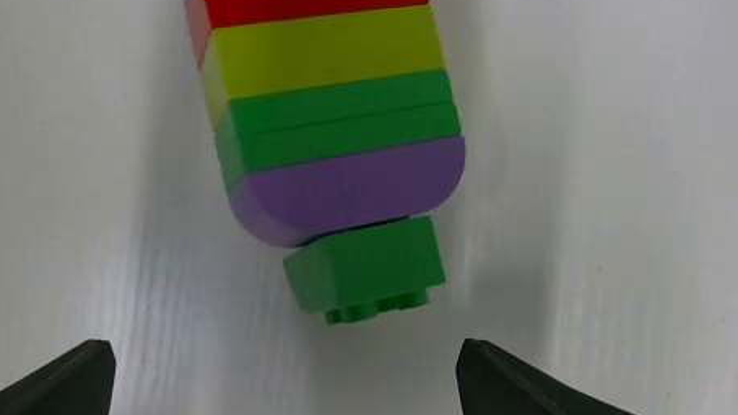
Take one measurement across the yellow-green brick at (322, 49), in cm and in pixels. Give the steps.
Real size ≈ 6.6 cm
Opposite edges: (202, 81), (435, 21)
Size in pixels = sqrt((435 - 202)^2 + (81 - 21)^2) = 241 px
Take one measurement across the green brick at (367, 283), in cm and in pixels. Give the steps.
Real size ≈ 2.5 cm
Opposite edges: (354, 229), (375, 314)
Size in pixels = sqrt((375 - 354)^2 + (314 - 229)^2) = 88 px
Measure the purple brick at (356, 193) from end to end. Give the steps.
Real size ≈ 6.3 cm
Opposite edges: (236, 216), (462, 173)
Size in pixels = sqrt((462 - 236)^2 + (216 - 173)^2) = 230 px
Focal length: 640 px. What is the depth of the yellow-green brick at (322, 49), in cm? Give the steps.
Distance = focal length * real size / size in pixels = 640 * 6.6 / 241 = 17.5 cm
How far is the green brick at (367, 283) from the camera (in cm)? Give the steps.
Distance = focal length * real size / size in pixels = 640 * 2.5 / 88 = 18.2 cm
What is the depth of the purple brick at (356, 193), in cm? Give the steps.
Distance = focal length * real size / size in pixels = 640 * 6.3 / 230 = 17.5 cm
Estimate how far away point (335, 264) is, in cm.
17.0
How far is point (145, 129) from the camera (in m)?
0.227
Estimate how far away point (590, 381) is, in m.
0.204
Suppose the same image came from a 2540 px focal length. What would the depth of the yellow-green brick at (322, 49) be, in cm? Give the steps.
Distance = focal length * real size / size in pixels = 2540 * 6.6 / 241 = 69.6 cm
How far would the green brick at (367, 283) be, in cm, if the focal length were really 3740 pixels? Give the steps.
Distance = focal length * real size / size in pixels = 3740 * 2.5 / 88 = 106.2 cm
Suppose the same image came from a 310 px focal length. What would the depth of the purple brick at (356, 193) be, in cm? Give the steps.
Distance = focal length * real size / size in pixels = 310 * 6.3 / 230 = 8.5 cm
